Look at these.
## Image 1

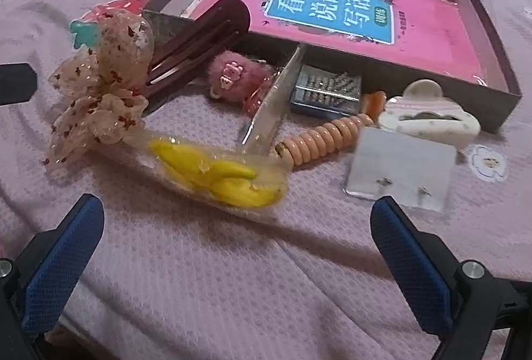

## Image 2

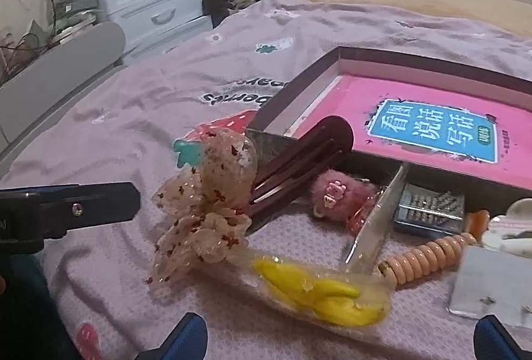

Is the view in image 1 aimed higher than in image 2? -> No.
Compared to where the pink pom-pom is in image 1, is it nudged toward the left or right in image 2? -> Right.
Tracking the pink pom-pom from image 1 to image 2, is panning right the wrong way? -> No.
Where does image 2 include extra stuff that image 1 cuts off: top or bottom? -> Top.
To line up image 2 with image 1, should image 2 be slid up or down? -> Up.
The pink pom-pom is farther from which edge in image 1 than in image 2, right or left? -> Right.
